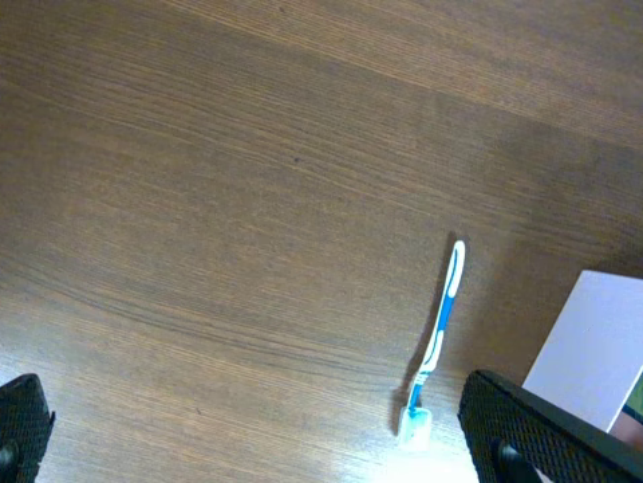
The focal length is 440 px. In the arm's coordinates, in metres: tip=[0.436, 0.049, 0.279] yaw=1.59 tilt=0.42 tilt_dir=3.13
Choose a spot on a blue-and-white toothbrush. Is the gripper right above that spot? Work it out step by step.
Blue-and-white toothbrush: at (414, 427)
Going straight down, the gripper lands at: (254, 268)
Offset right in the image ≈ 0.146 m
Offset up in the image ≈ -0.142 m
Image right, in the arm's axes = (cos(yaw), sin(yaw)) = (cos(1.59), sin(1.59)) = (-0.019, 1.000)
Image up, in the arm's axes = (-sin(yaw), cos(yaw)) = (-1.000, -0.019)
Move = offset right × image right + offset up × image up = 0.146 × (-0.019, 1.000) + (-0.142) × (-1.000, -0.019) = (0.139, 0.149) m
New position = tip + move = (0.436, 0.049) + (0.139, 0.149) = (0.575, 0.198) m
Distance to move = √(0.139² + 0.149²) = 0.204 m
Lined up (within 0.02 m)? 0.204 ≥ 0.02, so no
